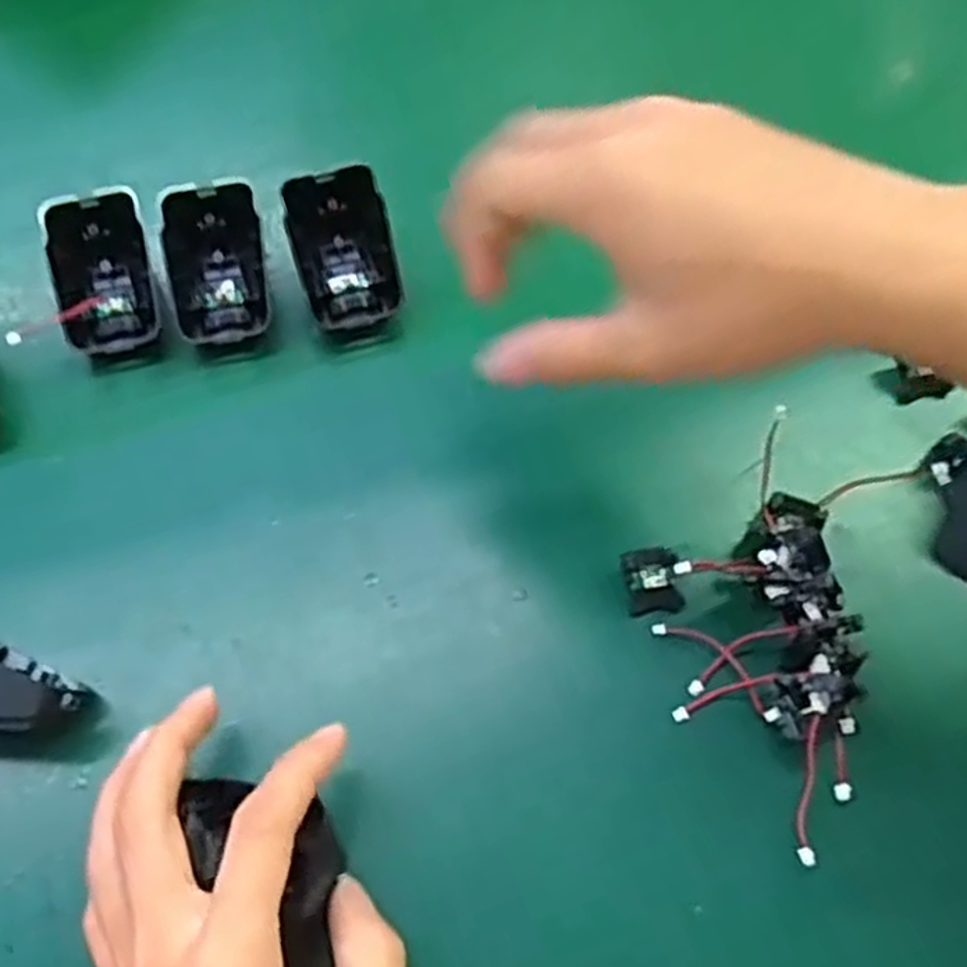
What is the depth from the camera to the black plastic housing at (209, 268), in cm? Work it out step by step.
Edge pixels: (202, 186), (226, 355)
Actual span parallel to the image plane ≈ 7.6 cm
Span in pixels = √((226 - 202)² + (355 - 186)²) = 171 px
Focal length ≈ 960 px
Depth = focal length · actual span / span in pixels = 960 · 7.6 / 171 = 42.7 cm
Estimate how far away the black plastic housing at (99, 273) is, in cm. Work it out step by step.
Edge pixels: (85, 196), (118, 361)
Actual span parallel to the image plane ≈ 7.5 cm
Span in pixels = √((118 - 85)² + (361 - 196)²) = 168 px
Depth = focal length · actual span / span in pixels = 960 · 7.5 / 168 = 42.9 cm
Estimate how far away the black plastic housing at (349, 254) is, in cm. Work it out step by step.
Edge pixels: (325, 172), (363, 340)
Actual span parallel to the image plane ≈ 7.7 cm
Span in pixels = √((363 - 325)² + (340 - 172)²) = 172 px
Depth = focal length · actual span / span in pixels = 960 · 7.7 / 172 = 43.0 cm
